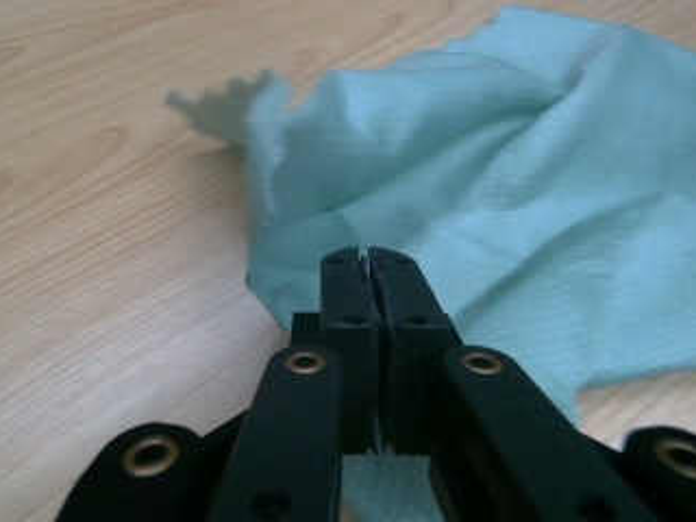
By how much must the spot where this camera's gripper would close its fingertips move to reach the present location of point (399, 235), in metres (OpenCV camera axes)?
(0.014, -0.015, 0.042)

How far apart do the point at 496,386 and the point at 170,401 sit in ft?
0.305

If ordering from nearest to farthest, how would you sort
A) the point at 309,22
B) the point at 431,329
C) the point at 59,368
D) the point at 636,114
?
the point at 431,329
the point at 59,368
the point at 636,114
the point at 309,22

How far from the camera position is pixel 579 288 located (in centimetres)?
14.4

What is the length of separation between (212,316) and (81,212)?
59 millimetres

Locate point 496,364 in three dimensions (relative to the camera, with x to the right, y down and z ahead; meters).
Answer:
(0.023, 0.016, 0.075)

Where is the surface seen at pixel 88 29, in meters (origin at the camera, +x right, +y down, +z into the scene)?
(-0.111, -0.099, 0.192)

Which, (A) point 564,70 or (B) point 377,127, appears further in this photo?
(A) point 564,70

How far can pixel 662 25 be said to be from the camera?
23.4 centimetres

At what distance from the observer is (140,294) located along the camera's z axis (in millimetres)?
140

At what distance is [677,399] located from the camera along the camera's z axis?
0.143m

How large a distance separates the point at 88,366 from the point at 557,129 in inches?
6.81

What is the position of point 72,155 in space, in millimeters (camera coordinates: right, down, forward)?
(-98, -38, 161)

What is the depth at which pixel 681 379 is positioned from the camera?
5.51 inches

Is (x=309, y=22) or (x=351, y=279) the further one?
(x=309, y=22)

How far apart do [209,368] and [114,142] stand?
9.3 cm

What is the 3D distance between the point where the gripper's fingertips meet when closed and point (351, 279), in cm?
1.7

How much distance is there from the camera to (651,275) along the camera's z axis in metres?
0.151

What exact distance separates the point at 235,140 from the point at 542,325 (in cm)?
11.6

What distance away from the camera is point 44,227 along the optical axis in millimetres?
147

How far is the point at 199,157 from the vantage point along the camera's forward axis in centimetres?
16.7

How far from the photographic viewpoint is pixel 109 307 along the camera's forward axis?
0.137m

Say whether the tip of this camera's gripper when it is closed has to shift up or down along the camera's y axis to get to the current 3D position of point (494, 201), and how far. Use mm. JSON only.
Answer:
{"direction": "up", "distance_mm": 27}

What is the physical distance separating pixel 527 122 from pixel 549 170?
0.021 m

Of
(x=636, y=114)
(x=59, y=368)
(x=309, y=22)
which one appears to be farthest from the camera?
(x=309, y=22)

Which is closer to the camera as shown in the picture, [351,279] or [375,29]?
[351,279]

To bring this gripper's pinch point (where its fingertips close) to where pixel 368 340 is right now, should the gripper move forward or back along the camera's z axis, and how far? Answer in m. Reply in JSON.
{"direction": "back", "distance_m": 0.032}
